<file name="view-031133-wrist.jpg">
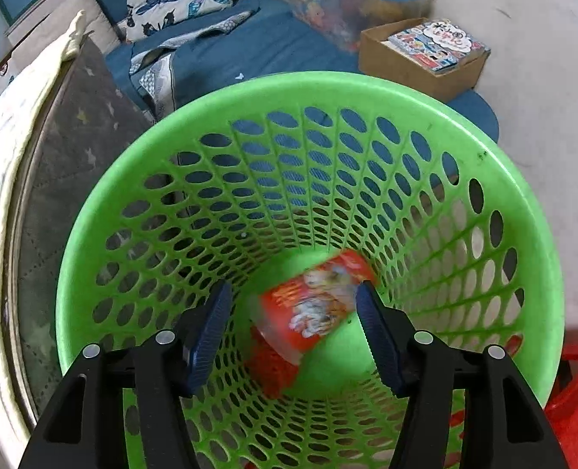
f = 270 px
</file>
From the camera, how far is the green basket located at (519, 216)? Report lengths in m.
Approximately 0.099 meters
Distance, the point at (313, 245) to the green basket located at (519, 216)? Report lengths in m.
Approximately 0.248 meters
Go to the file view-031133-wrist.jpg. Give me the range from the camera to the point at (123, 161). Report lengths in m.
Approximately 0.132 meters
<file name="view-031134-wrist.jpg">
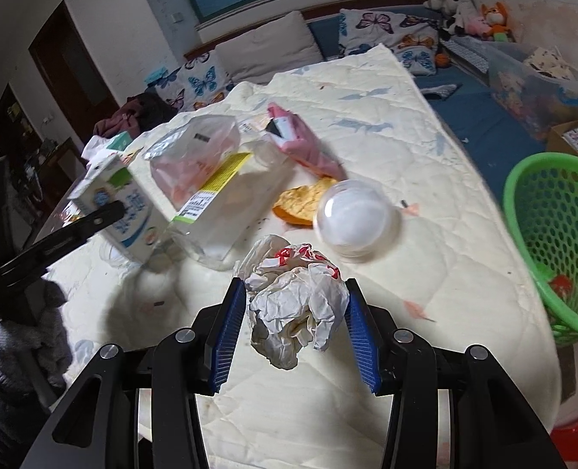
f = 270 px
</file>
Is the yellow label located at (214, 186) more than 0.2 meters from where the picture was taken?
Yep
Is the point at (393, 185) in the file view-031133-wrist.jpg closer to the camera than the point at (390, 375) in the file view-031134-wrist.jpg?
Nope
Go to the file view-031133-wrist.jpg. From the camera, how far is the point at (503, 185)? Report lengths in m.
Approximately 0.105 meters
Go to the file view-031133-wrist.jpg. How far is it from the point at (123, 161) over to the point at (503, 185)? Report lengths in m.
Approximately 0.216 meters
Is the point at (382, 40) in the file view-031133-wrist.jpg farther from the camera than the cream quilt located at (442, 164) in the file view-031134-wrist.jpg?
Yep
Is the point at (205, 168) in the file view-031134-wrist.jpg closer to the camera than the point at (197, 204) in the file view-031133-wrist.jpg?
Nope
